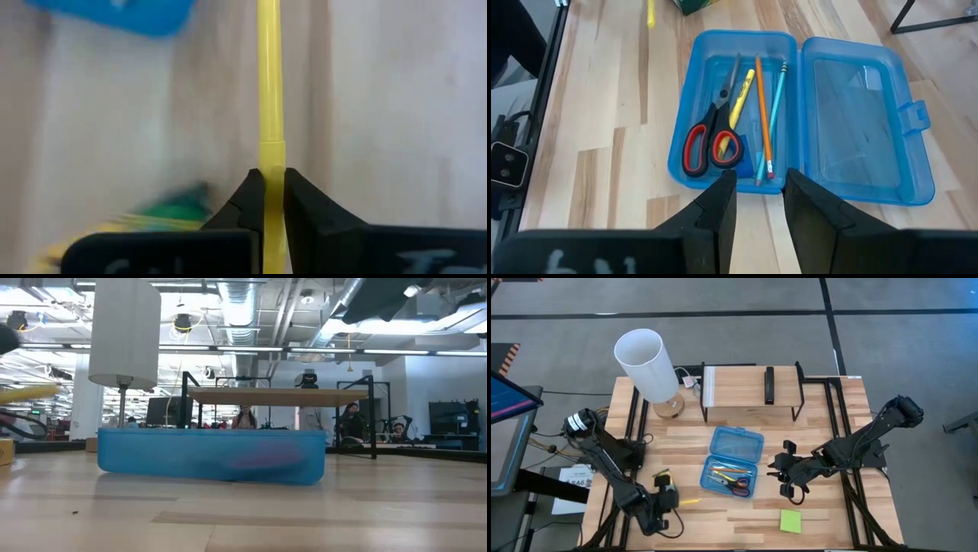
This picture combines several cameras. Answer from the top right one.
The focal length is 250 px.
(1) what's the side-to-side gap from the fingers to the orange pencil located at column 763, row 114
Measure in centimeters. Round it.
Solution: right: 2 cm
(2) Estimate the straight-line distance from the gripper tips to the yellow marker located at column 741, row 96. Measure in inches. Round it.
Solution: 9 in
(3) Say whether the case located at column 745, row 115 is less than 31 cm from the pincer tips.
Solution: yes
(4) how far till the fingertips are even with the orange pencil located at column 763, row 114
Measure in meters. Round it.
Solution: 0.21 m
